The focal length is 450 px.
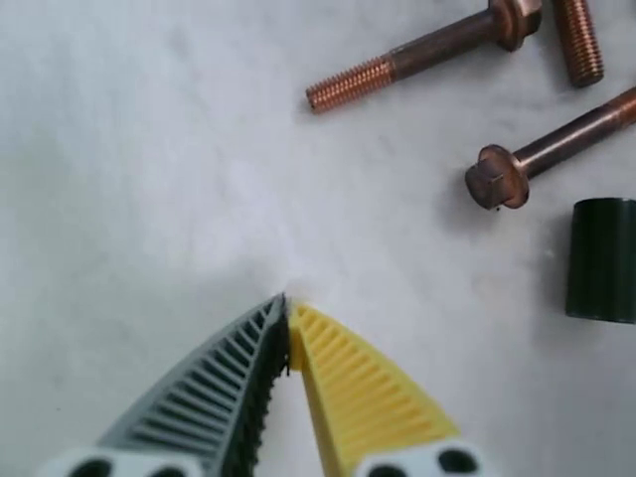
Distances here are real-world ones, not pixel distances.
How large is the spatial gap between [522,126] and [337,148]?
56mm

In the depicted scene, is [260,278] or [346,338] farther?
[260,278]

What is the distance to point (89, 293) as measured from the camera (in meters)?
0.139

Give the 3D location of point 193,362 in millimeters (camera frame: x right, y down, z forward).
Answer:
(-26, 28, 99)

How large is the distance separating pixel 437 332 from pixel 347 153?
60 millimetres

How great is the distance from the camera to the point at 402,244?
5.34 inches

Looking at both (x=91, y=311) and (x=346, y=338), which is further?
(x=91, y=311)

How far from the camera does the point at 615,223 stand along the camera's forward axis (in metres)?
0.119

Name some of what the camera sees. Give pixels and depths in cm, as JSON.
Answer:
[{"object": "sleeve", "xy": [600, 258], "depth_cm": 12.0}]

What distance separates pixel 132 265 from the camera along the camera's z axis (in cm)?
13.9

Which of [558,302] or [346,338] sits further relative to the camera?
[558,302]

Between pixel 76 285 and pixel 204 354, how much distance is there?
6.2 cm

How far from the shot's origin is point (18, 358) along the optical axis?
0.454 feet

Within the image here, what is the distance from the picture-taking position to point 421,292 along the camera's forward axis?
134mm

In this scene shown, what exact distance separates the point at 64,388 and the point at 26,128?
3.26 inches

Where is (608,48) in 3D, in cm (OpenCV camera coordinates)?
(9.2, -5.7, 13.8)

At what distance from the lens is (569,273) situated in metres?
0.127

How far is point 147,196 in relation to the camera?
0.464 ft
